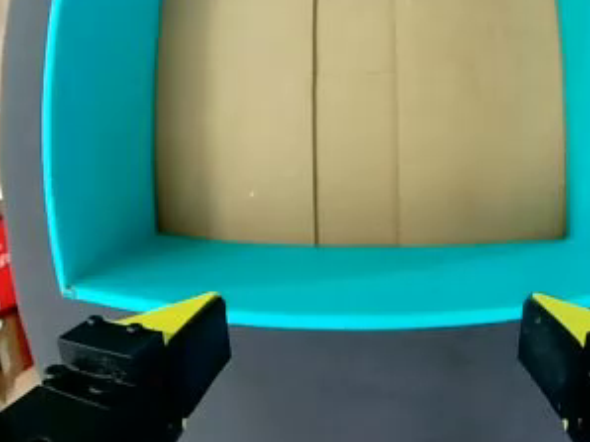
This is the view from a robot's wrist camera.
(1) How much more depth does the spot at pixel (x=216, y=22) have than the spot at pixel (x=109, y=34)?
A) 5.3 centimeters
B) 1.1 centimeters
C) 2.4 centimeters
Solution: A
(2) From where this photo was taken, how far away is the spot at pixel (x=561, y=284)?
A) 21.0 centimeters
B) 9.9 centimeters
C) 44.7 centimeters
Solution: A
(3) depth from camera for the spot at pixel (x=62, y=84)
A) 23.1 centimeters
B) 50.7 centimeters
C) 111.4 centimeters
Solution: A
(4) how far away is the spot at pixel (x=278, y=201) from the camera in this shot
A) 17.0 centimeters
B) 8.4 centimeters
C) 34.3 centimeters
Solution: C
